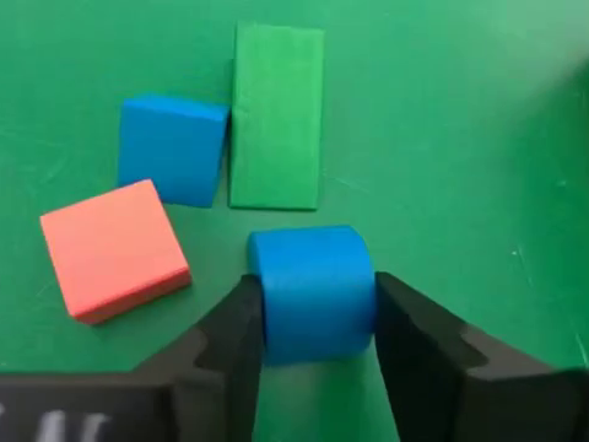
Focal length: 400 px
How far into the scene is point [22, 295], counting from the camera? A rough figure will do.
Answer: About 10 cm.
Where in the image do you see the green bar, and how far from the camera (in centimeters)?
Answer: [276, 116], 13 cm
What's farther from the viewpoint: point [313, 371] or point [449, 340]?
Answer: Point [313, 371].
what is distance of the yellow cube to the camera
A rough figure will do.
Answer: No yellow cube in this image.
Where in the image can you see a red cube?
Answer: [113, 249]
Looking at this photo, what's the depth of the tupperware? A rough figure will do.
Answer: No tupperware in this image.
